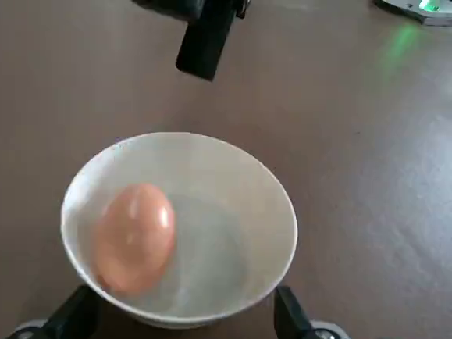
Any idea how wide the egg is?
4 cm
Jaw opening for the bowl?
12 cm
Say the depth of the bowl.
18 cm
